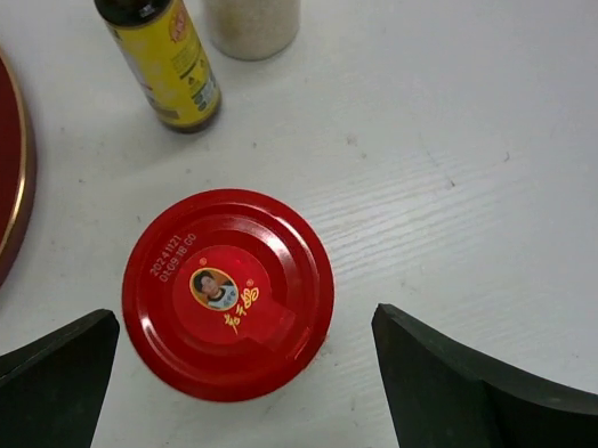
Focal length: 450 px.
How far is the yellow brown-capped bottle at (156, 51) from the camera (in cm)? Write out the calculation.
Physical span: about 3.7 cm
Edges: (128, 64), (196, 33)
Span in the image = sqrt((196 - 128)^2 + (64 - 33)^2) = 75 px
Depth = focal length * physical span / span in the image = 450 * 3.7 / 75 = 22.2 cm
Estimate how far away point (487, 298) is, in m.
0.258
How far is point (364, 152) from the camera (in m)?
0.280
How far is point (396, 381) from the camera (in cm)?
12.5
